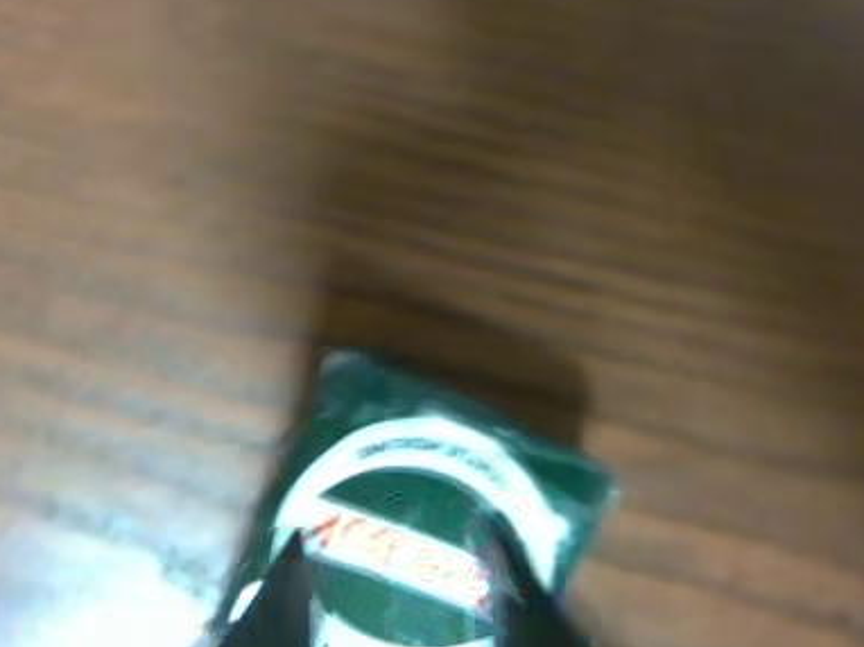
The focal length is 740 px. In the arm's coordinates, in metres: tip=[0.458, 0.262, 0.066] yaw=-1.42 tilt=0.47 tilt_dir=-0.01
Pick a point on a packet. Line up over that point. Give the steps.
Packet: at (412, 462)
Spot straight below the gripper: (359, 511)
Offset right in the image ≈ 0.011 m
Offset up in the image ≈ 0.010 m
Image right, in the arm's axes = (cos(yaw), sin(yaw)) = (cos(-1.42), sin(-1.42)) = (0.150, -0.989)
Image up, in the arm's axes = (-sin(yaw), cos(yaw)) = (0.989, 0.150)
Move = offset right × image right + offset up × image up = 0.011 × (0.150, -0.989) + 0.010 × (0.989, 0.150) = (0.012, -0.009) m
New position = tip + move = (0.458, 0.262) + (0.012, -0.009) = (0.470, 0.253) m
Length of the move = √(0.012² + (-0.009)²) = 0.015 m
Lined up before moving (within 0.02 m)? 0.015 < 0.02, so yes
